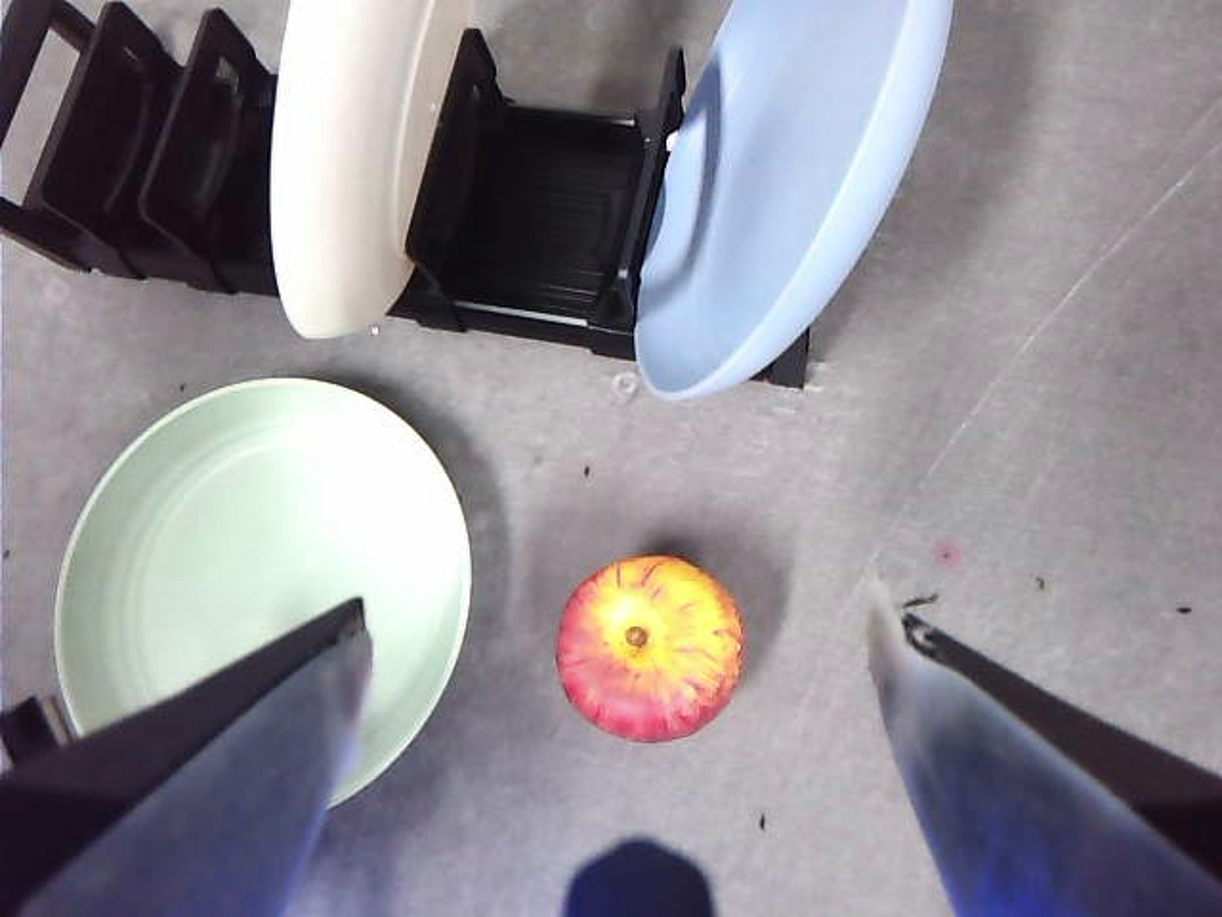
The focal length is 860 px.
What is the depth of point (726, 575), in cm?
37.4
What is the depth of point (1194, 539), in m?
0.345
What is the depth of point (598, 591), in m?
0.321
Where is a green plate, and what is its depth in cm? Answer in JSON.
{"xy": [281, 497], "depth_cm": 41.5}
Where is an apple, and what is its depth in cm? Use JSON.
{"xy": [652, 629], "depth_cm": 31.4}
